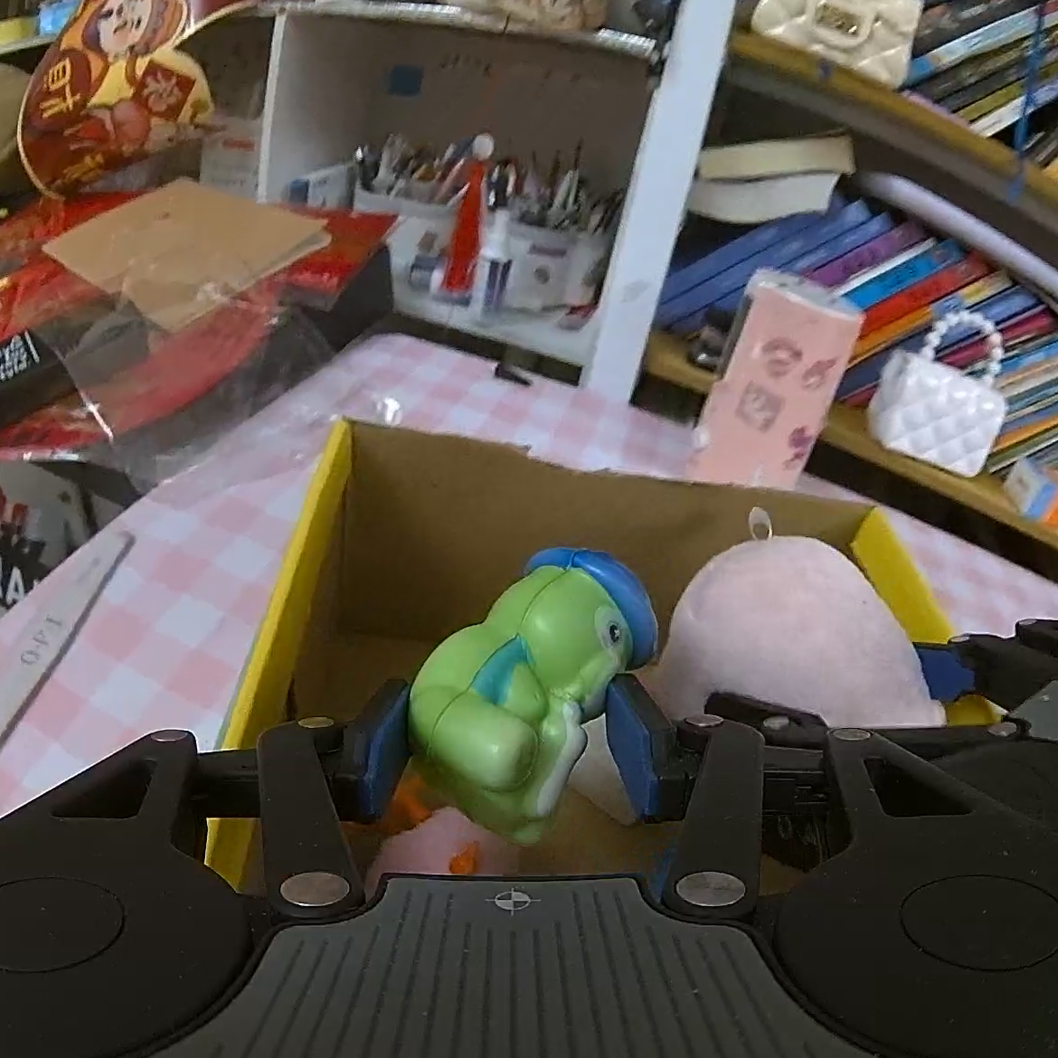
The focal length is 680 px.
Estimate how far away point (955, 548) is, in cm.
50.4
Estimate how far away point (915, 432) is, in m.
0.506
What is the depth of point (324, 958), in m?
0.050
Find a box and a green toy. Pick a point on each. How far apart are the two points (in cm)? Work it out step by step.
Box: at (282, 590), depth ≈ 17.4 cm
Green toy: at (521, 701), depth ≈ 13.5 cm
Offset across the image ≈ 6.7 cm
Depth offset = 17.4 − 13.5 = 3.9 cm
Distance = √(offset across the image² + depth offset²) = √(6.7² + 3.9²) = 7.8 cm
